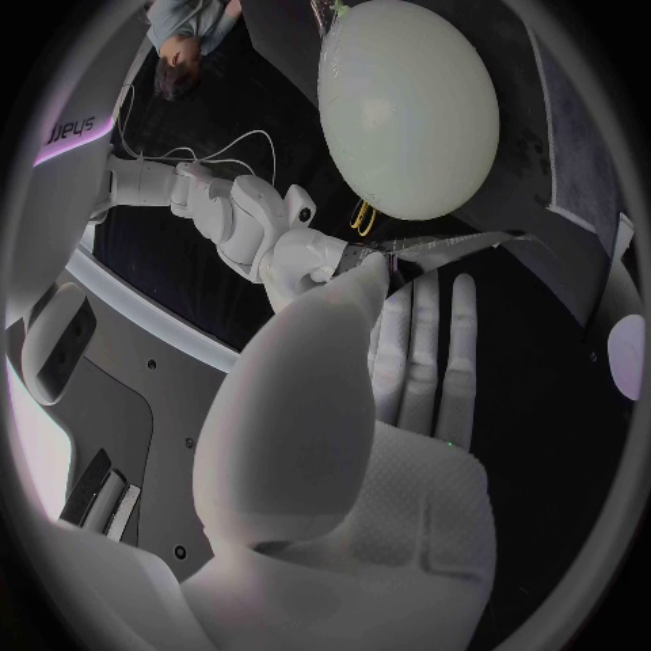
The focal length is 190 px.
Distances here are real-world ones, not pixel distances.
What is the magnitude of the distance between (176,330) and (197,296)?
310mm

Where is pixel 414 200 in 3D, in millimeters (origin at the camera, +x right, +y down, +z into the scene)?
(63, -74, 114)

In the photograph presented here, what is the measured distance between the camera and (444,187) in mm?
100

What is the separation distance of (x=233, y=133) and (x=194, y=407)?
1.45 meters

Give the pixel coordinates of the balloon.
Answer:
[407, 106]

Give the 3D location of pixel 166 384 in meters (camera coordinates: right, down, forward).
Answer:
(-1.200, 0.347, 1.035)

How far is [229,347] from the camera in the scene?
63.12 inches

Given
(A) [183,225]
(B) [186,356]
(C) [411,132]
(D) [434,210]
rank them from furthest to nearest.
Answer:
(B) [186,356]
(A) [183,225]
(D) [434,210]
(C) [411,132]

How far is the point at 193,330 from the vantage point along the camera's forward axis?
1.36 metres

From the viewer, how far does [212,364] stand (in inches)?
54.85

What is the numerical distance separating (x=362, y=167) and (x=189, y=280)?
1.53 meters

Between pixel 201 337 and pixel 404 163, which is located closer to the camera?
pixel 404 163

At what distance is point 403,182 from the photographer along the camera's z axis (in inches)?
4.16

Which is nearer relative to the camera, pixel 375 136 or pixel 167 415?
pixel 375 136

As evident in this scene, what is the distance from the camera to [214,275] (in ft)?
3.97

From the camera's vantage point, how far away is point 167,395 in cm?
101.4

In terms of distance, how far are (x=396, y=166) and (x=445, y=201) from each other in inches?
1.78

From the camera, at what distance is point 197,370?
127.7 centimetres
